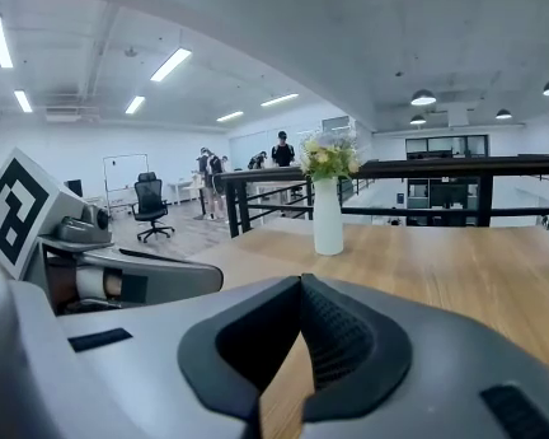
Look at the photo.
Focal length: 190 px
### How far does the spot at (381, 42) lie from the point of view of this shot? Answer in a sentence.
The spot at (381, 42) sits 221.4 centimeters from the camera.

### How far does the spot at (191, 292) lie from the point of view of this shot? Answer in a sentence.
The spot at (191, 292) sits 13.5 centimeters from the camera.

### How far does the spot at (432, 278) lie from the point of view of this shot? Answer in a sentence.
The spot at (432, 278) sits 35.3 centimeters from the camera.

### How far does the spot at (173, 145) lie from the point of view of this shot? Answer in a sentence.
The spot at (173, 145) sits 527.8 centimeters from the camera.

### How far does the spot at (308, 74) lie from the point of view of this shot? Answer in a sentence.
The spot at (308, 74) sits 197.7 centimeters from the camera.

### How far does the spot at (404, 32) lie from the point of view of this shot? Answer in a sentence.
The spot at (404, 32) sits 183.7 centimeters from the camera.

